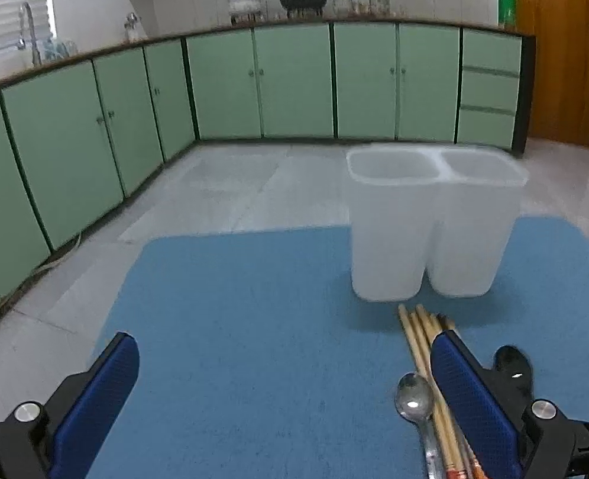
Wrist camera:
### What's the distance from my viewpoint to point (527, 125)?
1736 millimetres from the camera.

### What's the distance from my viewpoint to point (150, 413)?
221 millimetres from the camera.

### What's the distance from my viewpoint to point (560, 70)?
1869 millimetres from the camera.

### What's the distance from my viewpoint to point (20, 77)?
931 millimetres from the camera.

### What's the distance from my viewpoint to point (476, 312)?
283 millimetres from the camera.

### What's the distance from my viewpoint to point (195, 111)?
2221 millimetres from the camera.

